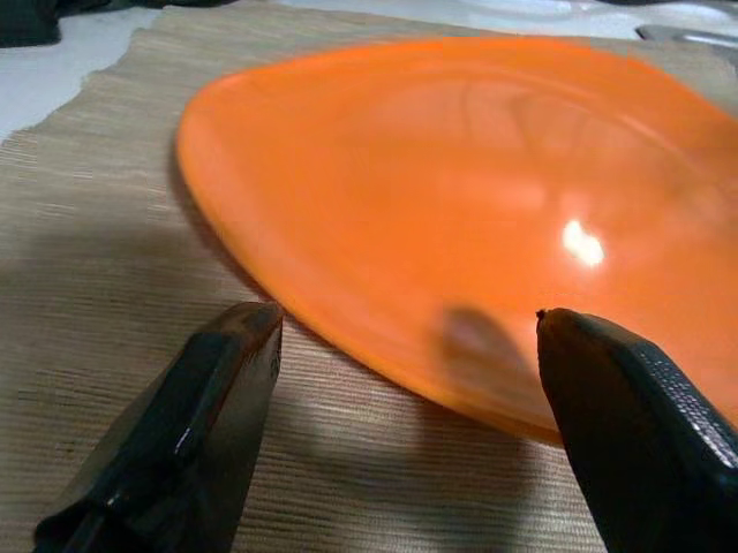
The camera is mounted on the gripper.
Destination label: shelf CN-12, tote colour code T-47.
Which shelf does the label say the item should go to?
Shelf CN-12

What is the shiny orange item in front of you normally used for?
Holding or serving food

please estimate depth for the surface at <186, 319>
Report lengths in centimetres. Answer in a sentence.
The camera sees the surface at <186, 319> at a depth of 12.3 centimetres.

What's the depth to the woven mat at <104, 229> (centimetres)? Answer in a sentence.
The z-distance from the camera to the woven mat at <104, 229> is 14.3 centimetres.

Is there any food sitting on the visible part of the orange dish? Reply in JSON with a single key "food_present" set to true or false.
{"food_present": false}

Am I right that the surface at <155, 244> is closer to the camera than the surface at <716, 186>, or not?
yes

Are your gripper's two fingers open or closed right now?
The gripper's fingers are open, with a gap between them.

